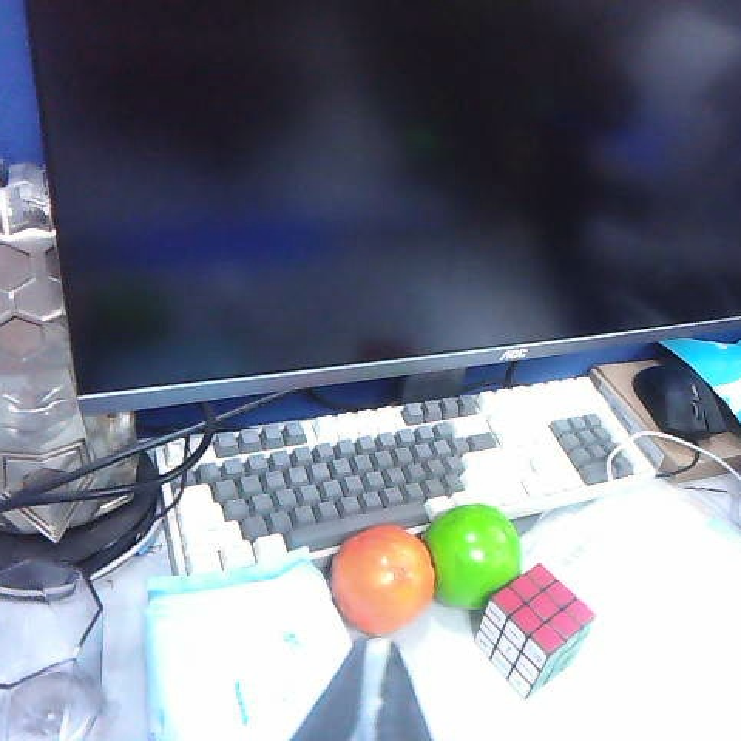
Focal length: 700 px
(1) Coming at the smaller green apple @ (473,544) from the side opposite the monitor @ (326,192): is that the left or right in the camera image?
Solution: right
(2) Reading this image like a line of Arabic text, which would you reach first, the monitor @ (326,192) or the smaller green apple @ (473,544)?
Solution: the smaller green apple
